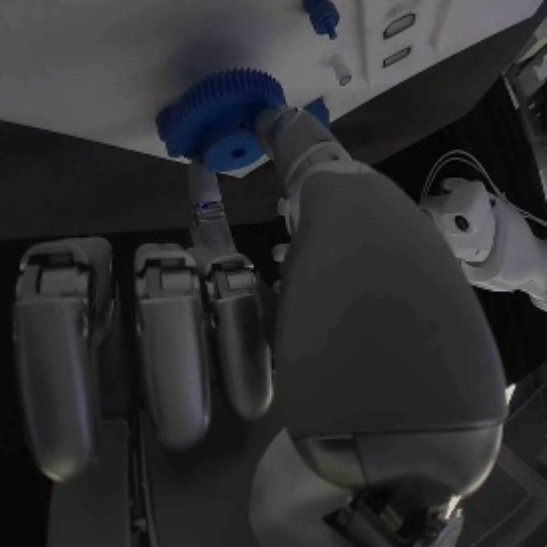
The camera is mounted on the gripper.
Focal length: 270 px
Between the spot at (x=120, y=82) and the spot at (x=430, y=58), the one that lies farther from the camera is the spot at (x=430, y=58).
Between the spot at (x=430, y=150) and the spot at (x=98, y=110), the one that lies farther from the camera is the spot at (x=430, y=150).
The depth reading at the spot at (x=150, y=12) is 0.077 meters.
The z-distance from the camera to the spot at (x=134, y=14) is 0.074 meters.
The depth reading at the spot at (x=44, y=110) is 0.089 meters.
